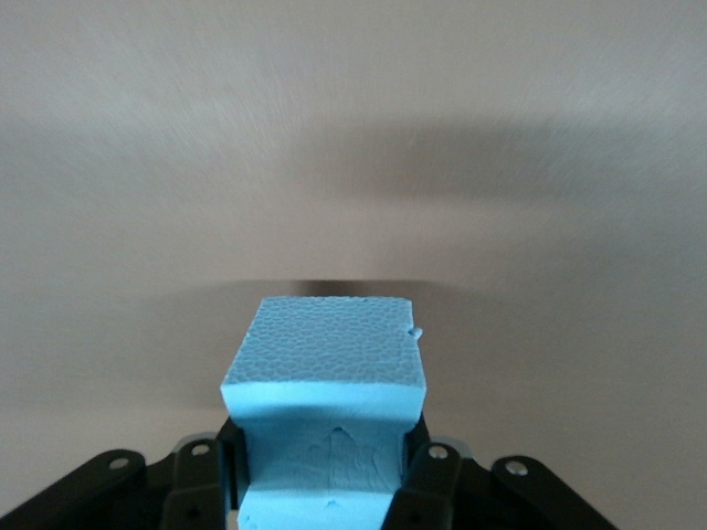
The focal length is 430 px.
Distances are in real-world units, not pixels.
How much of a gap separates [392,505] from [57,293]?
18.9 cm

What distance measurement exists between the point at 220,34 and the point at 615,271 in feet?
0.65

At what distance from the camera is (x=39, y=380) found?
0.700 ft

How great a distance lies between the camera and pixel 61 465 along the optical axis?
0.751ft

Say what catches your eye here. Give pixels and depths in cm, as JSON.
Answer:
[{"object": "blue block", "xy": [325, 341], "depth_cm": 15.3}]

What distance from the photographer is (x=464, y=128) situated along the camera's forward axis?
0.18 metres

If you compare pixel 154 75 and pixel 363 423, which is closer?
pixel 363 423

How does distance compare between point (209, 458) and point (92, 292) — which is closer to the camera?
point (209, 458)

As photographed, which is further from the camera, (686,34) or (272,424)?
(686,34)

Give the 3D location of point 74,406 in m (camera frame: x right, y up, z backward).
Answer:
(-0.145, -0.070, -0.218)

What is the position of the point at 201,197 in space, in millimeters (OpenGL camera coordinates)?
(-67, 32, -185)

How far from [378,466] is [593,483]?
15.7 cm

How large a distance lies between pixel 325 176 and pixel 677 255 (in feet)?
0.53

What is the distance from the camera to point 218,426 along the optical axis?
220mm

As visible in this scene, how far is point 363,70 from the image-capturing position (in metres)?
0.17

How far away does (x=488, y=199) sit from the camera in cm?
18.4

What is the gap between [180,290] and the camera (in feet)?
0.65

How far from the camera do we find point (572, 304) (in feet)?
0.65
